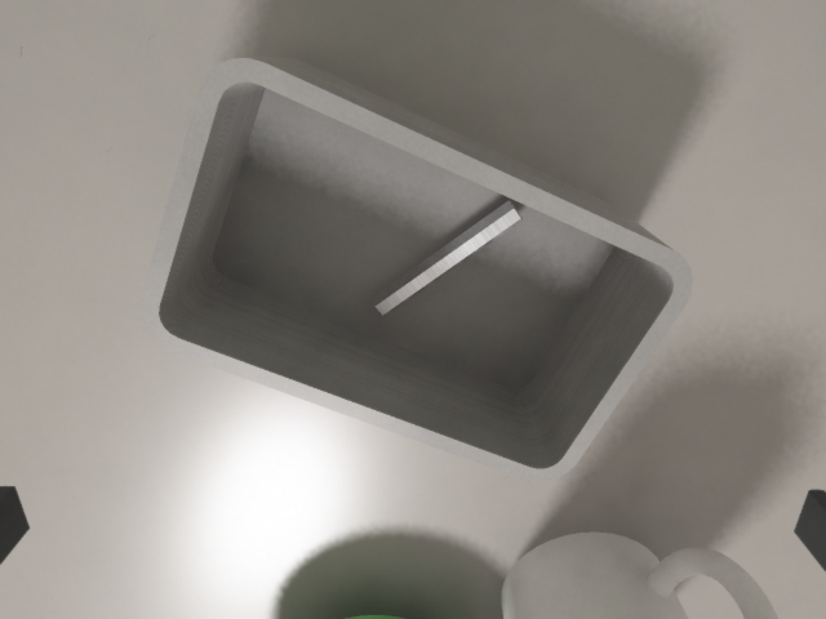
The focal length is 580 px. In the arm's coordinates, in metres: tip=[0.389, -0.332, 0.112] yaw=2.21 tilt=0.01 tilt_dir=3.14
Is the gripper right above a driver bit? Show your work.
Driver bit: at (447, 258)
Spot straight below the gripper: (411, 240)
Gap right in the picture ≈ 0.013 m
Gap up in the picture ≈ -0.005 m
Picture right, in the arm's axes = (cos(yaw), sin(yaw)) = (cos(2.21), sin(2.21)) = (-0.597, 0.803)
Picture up, in the arm's axes = (-sin(yaw), cos(yaw)) = (-0.803, -0.597)
Move = gap right · picture right + gap up · picture up = 0.013 · (-0.597, 0.803) + (-0.005) · (-0.803, -0.597) = (-0.004, 0.013) m
Goal = tip + move = (0.389, -0.332) + (-0.004, 0.013) = (0.385, -0.319) m
Length of the move = √((-0.004)² + 0.013²) = 0.014 m
Lined up (within 0.02 m)? 0.014 < 0.02, so yes
